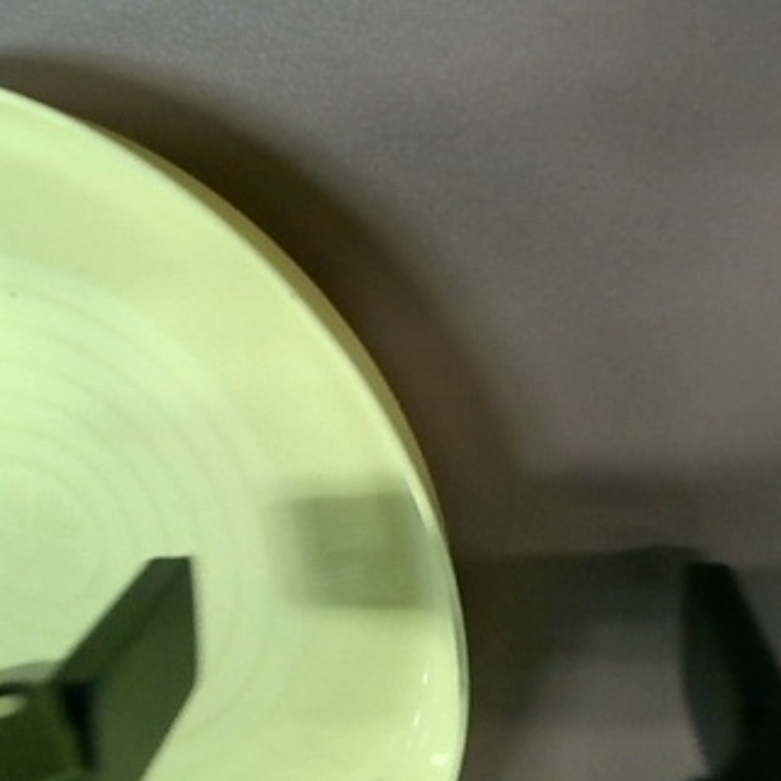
Compute the depth of the yellow plate at (25, 369) in camera coordinates. Round it. Tell me briefly. The estimated depth of the yellow plate at (25, 369) from the camera is 16cm.
In order to align with the yellow plate at (25, 369), should the arm translate left or right? Tell me briefly. Compared with the jaws, the yellow plate at (25, 369) is off to the left.
